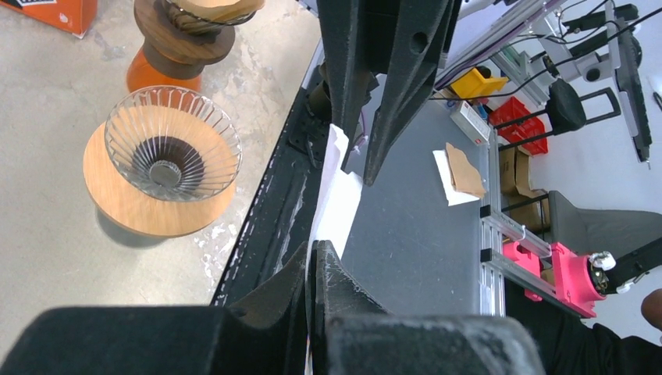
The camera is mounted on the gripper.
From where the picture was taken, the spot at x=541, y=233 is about 207 cm away.
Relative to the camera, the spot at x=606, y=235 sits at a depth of 205 cm.
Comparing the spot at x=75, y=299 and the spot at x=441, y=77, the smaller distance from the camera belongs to the spot at x=75, y=299.
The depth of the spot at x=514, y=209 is 234 cm.
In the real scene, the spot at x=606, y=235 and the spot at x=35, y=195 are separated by 262 cm, point to point.
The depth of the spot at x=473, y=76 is 83 cm.
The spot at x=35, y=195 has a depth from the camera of 34 cm.
